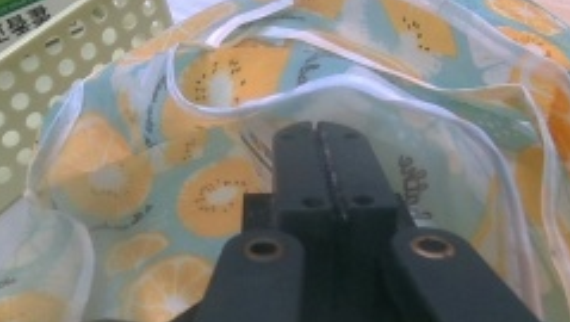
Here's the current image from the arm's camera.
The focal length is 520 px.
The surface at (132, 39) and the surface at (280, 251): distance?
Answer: 0.257 meters
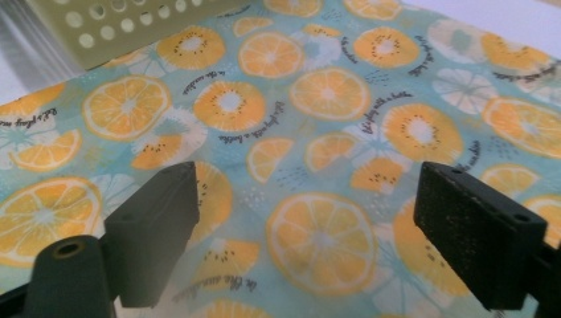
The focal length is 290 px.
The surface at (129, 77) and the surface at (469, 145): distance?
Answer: 0.222 meters
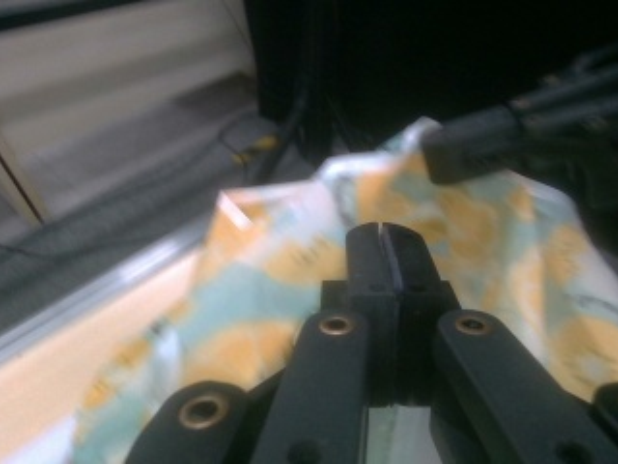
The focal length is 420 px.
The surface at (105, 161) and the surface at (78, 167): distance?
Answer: 0.094 meters
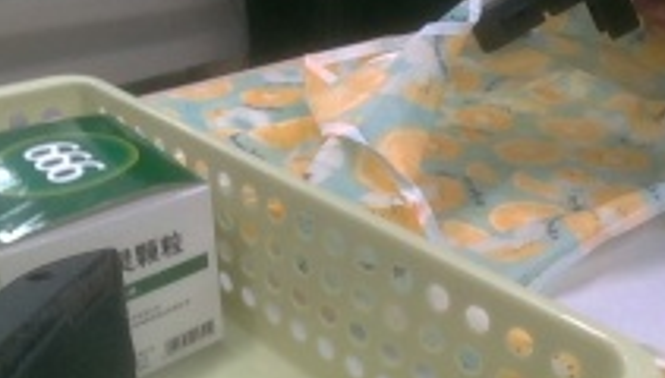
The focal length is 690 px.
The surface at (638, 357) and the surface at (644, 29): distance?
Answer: 0.286 meters
